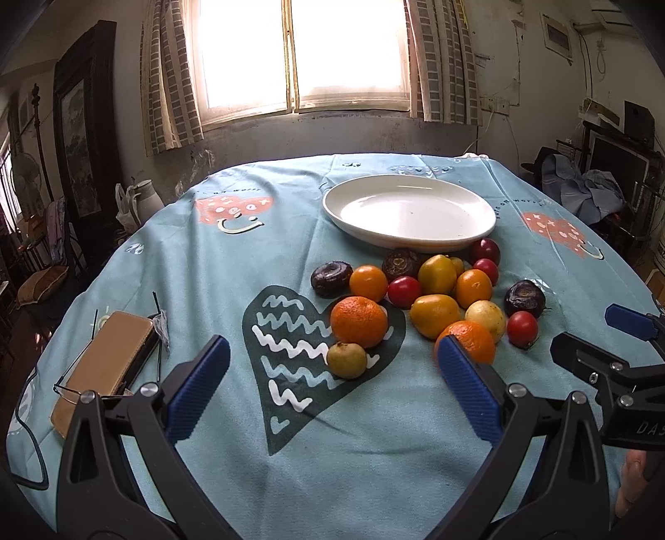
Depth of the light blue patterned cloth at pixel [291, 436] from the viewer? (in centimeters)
Approximately 14cm.
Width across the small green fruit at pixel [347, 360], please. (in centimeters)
About 3cm, judging by the image.
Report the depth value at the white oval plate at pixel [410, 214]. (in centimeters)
That's 37cm.
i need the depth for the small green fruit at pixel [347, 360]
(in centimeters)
17cm from the camera.
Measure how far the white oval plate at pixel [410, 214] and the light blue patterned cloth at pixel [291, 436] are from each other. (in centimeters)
Roughly 33cm.
